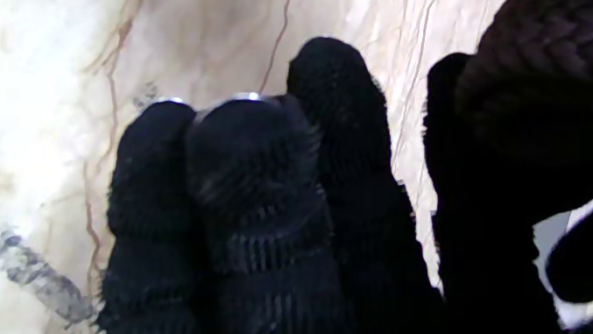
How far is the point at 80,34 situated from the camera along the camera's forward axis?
0.457ft

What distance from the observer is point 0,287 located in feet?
0.479

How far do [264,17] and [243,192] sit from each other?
0.125 m

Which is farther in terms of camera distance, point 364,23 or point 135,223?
point 364,23

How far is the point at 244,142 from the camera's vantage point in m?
0.076

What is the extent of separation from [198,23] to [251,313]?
11.5 centimetres

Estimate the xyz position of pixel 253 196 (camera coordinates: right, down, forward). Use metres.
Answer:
(-0.006, 0.004, 0.078)

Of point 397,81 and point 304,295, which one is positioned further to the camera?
point 397,81

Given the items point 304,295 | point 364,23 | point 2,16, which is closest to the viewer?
point 304,295

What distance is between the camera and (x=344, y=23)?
0.731ft

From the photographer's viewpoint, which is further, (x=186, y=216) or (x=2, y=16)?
(x=2, y=16)

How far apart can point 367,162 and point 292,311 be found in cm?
3.2

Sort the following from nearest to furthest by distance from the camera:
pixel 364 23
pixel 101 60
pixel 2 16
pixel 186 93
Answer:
pixel 2 16 < pixel 101 60 < pixel 186 93 < pixel 364 23

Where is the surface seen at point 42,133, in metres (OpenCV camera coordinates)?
(-0.066, -0.010, 0.141)

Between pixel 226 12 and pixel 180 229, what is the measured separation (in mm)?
105

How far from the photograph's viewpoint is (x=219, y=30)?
17.2 cm

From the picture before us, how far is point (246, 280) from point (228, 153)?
2.1cm

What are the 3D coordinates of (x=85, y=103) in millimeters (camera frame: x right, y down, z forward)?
(-58, -19, 147)

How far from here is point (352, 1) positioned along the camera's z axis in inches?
8.78

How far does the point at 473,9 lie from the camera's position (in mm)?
331

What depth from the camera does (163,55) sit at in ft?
0.523

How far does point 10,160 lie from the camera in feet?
0.451
